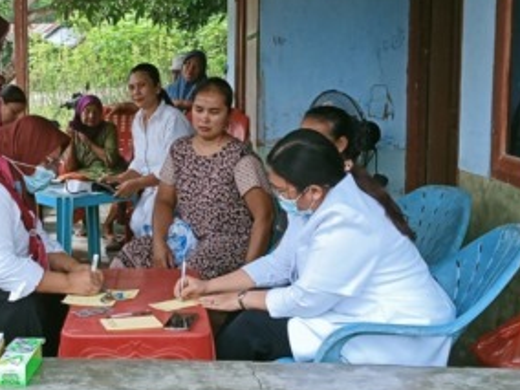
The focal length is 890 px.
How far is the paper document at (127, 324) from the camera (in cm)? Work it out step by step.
Opposite edges: (101, 324), (162, 322)
True size ≈ 18.2 cm
Apparent size = sqrt((162 - 101)^2 + (324 - 322)^2) = 61 px
Distance from the camera = focal length * true size / apparent size = 890 * 18.2 / 61 = 265.5 cm
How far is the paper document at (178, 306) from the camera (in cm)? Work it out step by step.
Opposite edges: (151, 309), (199, 301)
True size ≈ 15.4 cm
Apparent size = sqrt((199 - 151)^2 + (309 - 301)^2) = 49 px
Distance from the camera = focal length * true size / apparent size = 890 * 15.4 / 49 = 279.7 cm
